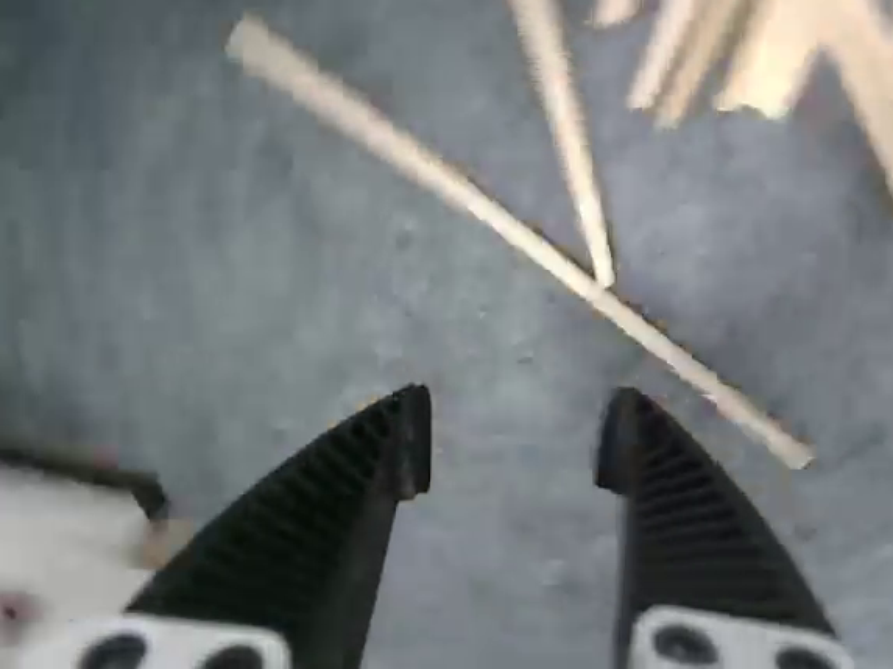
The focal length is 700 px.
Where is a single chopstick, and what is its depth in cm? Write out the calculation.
Position in the image: (501, 223)
Edges: (233, 30), (807, 464)
Span in the image = sqrt((807 - 233)^2 + (464 - 30)^2) = 720 px
True span ≈ 19.8 cm
Distance from the camera = focal length * true span / span in the image = 700 * 19.8 / 720 = 19.2 cm
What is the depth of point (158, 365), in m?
0.201
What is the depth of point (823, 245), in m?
0.183
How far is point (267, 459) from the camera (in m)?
0.216
